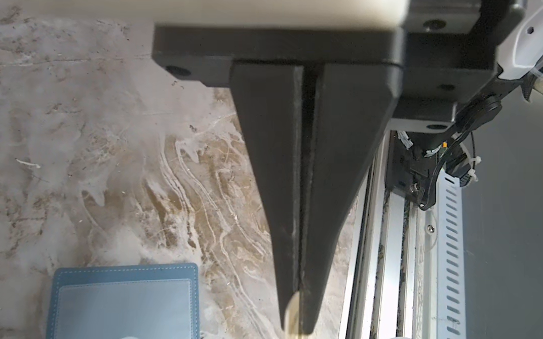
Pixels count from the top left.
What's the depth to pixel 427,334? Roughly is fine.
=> The depth is 34 centimeters.
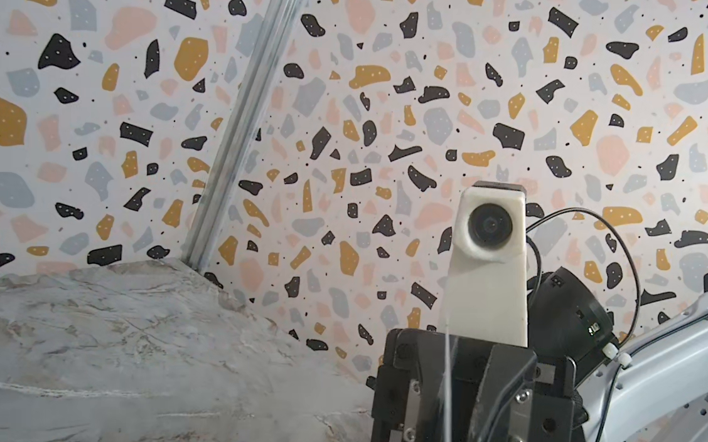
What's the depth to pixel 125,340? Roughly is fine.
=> The depth is 60 centimeters.
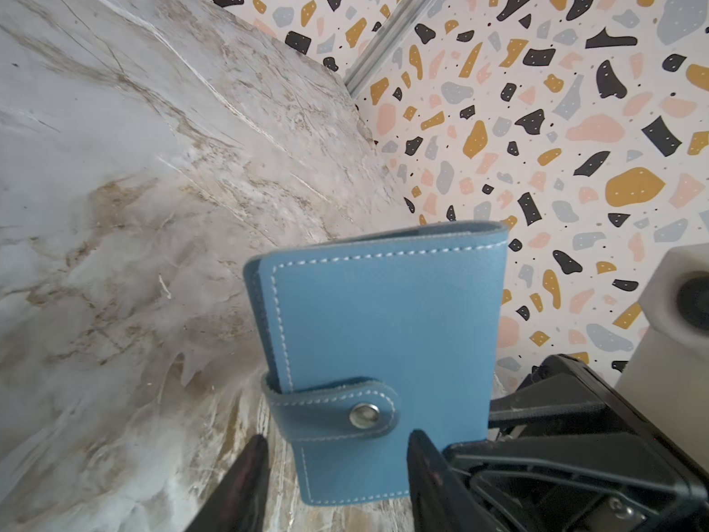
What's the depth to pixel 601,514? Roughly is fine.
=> The depth is 12 centimeters.
